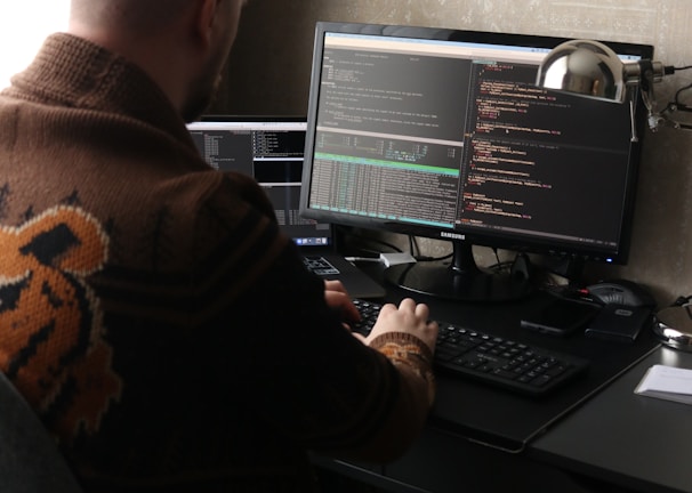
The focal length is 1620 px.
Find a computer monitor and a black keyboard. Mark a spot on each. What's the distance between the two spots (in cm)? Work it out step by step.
Computer monitor: pixel (468, 153), depth ≈ 249.9 cm
Black keyboard: pixel (491, 356), depth ≈ 218.4 cm
Difference across the image ≈ 29.2 cm
Depth difference = 249.9 - 218.4 = 31.5 cm
Straight-line distance = √(difference across the image² + depth difference²) = √(29.2² + 31.5²) = 43.0 cm
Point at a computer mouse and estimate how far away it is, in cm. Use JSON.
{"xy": [621, 293], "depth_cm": 248.3}
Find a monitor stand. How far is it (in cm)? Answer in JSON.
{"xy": [464, 277], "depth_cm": 257.7}
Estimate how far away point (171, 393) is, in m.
1.797
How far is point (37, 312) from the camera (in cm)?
177.9
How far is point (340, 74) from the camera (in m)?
2.577
